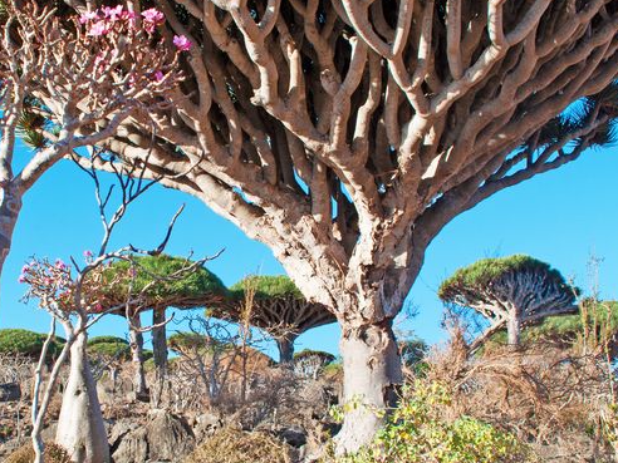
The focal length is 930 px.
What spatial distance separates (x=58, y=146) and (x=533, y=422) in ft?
20.0

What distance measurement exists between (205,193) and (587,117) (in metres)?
4.31

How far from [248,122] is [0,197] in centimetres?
483

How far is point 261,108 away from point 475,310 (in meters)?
16.0

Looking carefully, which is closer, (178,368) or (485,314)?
(178,368)

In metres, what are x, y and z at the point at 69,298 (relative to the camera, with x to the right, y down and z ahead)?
(-1.57, 0.44, 5.97)

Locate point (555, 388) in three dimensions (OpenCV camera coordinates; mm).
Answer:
(2267, 1453, 8824)

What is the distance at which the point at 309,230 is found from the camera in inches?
340

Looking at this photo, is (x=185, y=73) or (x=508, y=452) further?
(x=185, y=73)

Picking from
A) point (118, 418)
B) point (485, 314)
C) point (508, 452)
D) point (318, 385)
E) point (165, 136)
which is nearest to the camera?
point (508, 452)

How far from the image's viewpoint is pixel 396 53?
7.58 metres

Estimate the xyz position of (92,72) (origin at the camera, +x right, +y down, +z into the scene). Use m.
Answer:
(-1.07, -0.79, 4.52)

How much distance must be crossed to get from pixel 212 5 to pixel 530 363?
4.67m

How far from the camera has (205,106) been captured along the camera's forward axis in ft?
26.5

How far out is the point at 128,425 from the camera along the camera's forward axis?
952cm

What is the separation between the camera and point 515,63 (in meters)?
8.26

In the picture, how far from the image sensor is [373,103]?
812cm

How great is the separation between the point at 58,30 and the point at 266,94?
3.20 metres

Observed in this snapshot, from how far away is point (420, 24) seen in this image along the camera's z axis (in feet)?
25.9

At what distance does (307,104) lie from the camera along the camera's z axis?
843 cm

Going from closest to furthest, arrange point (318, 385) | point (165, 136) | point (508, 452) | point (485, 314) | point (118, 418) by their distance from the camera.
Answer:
point (508, 452)
point (165, 136)
point (118, 418)
point (318, 385)
point (485, 314)

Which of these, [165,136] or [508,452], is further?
[165,136]

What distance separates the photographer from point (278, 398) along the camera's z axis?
11870 millimetres
